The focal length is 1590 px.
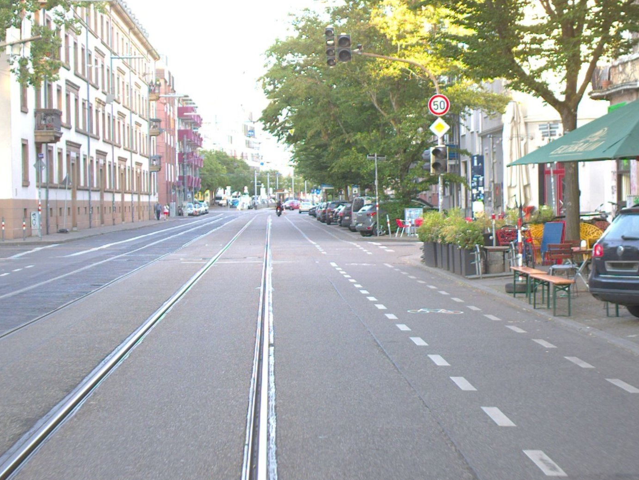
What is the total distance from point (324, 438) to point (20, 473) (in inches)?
85.5

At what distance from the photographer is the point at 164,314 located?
864 inches

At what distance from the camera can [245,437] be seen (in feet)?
33.9

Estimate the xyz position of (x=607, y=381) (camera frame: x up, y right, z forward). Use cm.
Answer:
(-123, 253, 1402)

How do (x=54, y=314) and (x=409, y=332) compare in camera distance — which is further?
(x=54, y=314)

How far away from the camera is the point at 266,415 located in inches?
462

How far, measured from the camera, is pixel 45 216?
70946 millimetres

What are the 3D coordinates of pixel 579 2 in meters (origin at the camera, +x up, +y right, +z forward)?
(4.17, 4.59, 28.09)

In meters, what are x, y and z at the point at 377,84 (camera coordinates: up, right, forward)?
(6.54, 2.44, 67.46)

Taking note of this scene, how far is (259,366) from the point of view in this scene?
14.9m

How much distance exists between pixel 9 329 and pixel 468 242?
17302 millimetres

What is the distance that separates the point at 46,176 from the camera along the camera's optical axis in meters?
71.4

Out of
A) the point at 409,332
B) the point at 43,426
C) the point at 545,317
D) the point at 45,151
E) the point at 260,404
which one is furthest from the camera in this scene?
the point at 45,151

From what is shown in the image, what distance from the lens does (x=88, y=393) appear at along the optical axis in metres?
13.0

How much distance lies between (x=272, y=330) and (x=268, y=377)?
502cm

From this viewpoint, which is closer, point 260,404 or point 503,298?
point 260,404

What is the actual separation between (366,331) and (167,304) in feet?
19.3

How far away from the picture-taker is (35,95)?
6854cm

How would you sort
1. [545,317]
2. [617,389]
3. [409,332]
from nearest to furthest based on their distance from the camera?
[617,389] → [409,332] → [545,317]

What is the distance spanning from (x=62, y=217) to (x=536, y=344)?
60395 millimetres

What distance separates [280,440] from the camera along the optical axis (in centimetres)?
1037

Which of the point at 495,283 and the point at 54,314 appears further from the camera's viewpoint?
the point at 495,283

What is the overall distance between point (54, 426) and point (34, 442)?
726mm
